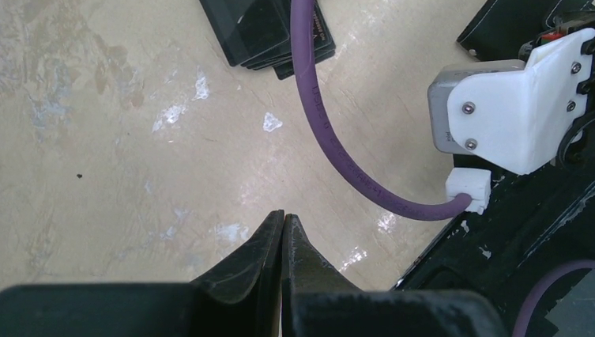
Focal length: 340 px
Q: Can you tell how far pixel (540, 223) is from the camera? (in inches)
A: I'd say 11.3 inches.
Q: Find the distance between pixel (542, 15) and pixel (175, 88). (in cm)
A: 30.6 centimetres or so.
